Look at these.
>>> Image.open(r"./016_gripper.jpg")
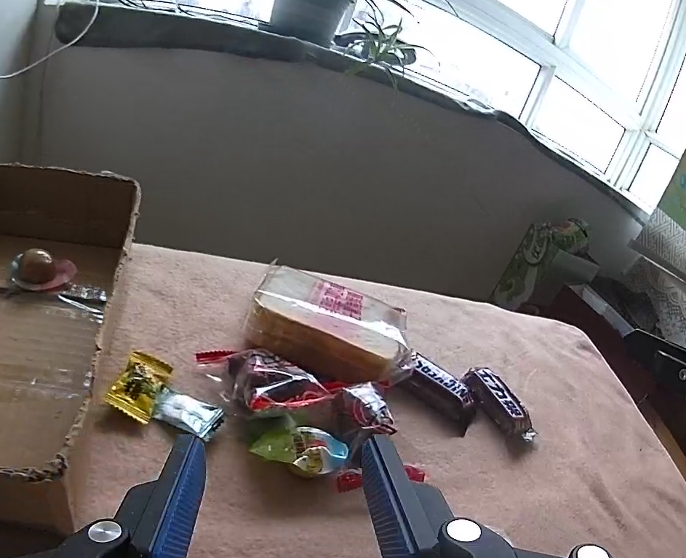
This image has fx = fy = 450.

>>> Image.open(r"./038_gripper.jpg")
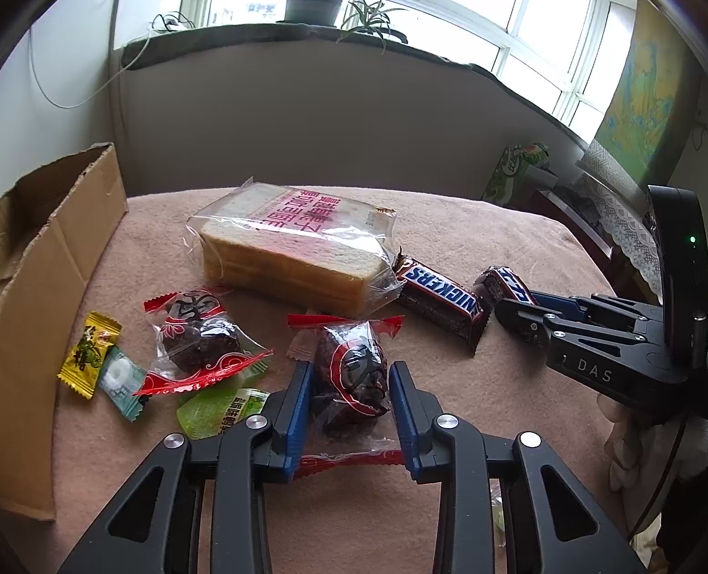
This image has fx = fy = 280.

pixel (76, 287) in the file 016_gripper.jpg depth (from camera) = 27.7 centimeters.
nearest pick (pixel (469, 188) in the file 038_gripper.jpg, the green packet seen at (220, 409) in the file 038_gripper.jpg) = The green packet seen at (220, 409) in the file 038_gripper.jpg.
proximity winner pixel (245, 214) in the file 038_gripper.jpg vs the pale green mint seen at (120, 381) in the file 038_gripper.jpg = The pale green mint seen at (120, 381) in the file 038_gripper.jpg.
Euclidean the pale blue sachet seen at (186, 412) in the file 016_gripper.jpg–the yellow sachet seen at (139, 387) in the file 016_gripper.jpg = 3.1 centimeters.
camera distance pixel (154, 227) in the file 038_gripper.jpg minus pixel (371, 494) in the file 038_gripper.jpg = 7.9 centimeters.
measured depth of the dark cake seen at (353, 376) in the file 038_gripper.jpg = 10.2 centimeters.
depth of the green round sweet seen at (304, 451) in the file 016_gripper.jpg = 22.4 centimeters.
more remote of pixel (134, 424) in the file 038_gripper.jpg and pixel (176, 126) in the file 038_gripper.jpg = Pixel (176, 126) in the file 038_gripper.jpg.
